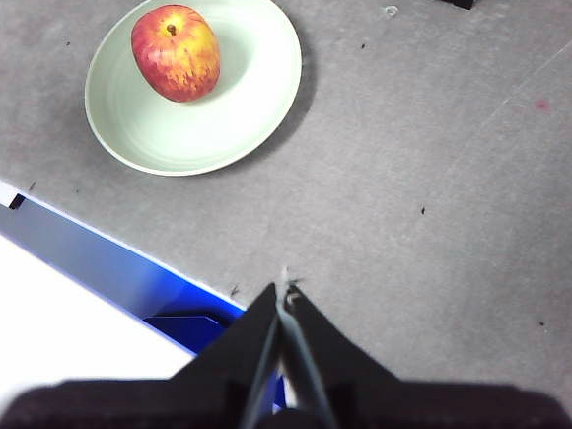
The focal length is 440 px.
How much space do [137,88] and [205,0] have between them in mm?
109

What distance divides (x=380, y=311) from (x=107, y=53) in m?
0.34

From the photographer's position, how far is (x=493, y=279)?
0.33 meters

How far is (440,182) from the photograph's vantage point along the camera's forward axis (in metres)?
0.36

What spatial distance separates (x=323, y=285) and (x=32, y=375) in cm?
24.8

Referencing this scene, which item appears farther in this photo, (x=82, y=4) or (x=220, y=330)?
(x=82, y=4)

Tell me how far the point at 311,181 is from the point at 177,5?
0.18 m

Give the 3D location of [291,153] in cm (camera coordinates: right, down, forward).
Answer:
(0.5, -5.3, 38.5)

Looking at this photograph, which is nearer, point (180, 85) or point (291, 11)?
point (180, 85)

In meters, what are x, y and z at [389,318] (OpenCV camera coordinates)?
(0.076, 0.077, 0.331)

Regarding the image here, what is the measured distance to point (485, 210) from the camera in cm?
34.5

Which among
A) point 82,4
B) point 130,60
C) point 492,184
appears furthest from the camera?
point 82,4

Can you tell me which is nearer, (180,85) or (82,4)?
(180,85)

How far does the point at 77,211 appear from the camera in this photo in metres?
0.40

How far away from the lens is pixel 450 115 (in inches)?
14.71

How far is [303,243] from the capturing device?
1.176ft

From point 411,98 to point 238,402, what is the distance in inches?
14.22

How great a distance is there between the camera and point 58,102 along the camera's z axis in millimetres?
437

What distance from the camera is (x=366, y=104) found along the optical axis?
389mm

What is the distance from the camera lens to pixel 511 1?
0.40 metres

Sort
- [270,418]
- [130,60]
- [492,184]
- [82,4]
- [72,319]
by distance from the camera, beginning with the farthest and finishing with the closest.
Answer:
[82,4] > [130,60] > [72,319] > [492,184] > [270,418]

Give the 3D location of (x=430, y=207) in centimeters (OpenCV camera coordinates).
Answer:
(11.4, -0.5, 35.2)

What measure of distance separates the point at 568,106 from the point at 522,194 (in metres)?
0.09
